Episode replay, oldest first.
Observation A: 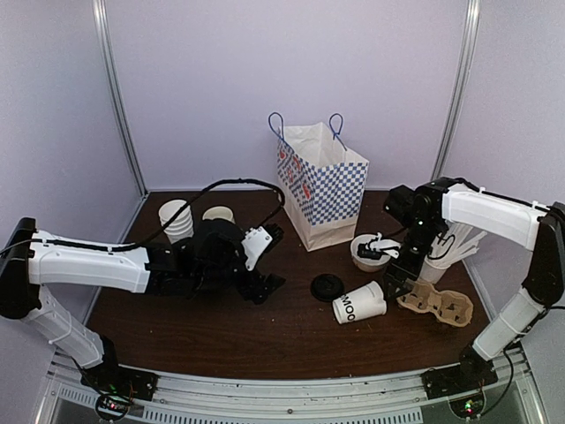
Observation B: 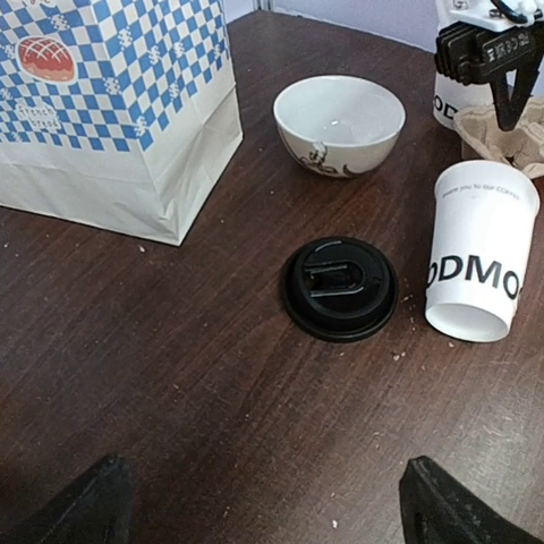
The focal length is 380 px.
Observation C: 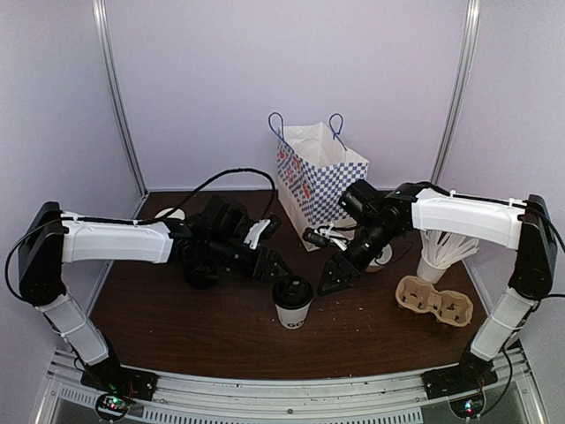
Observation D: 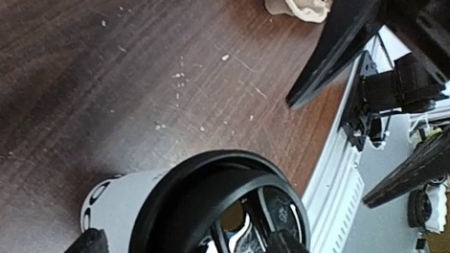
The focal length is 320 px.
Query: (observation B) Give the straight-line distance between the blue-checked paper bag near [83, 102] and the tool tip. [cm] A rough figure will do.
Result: 24 cm in a straight line.
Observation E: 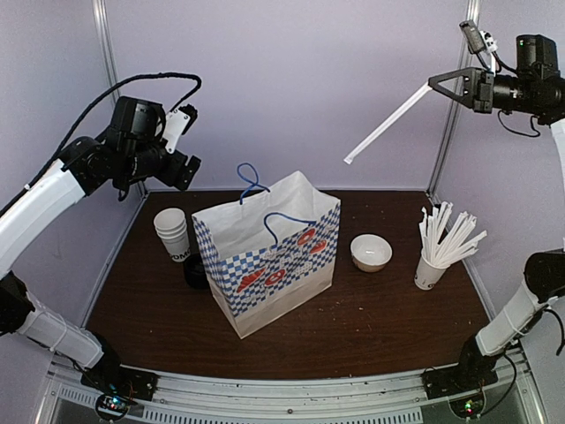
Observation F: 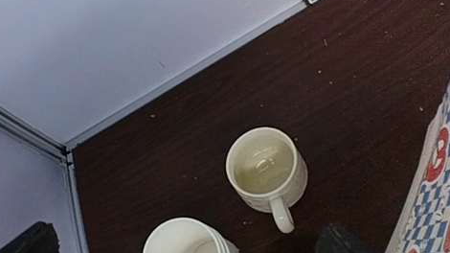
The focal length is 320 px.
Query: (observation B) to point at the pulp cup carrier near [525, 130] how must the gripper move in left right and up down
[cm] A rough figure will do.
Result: Roughly 27 cm to the right and 10 cm up.
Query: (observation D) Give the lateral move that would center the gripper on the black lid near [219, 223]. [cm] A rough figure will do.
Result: Close to 1 cm to the right.
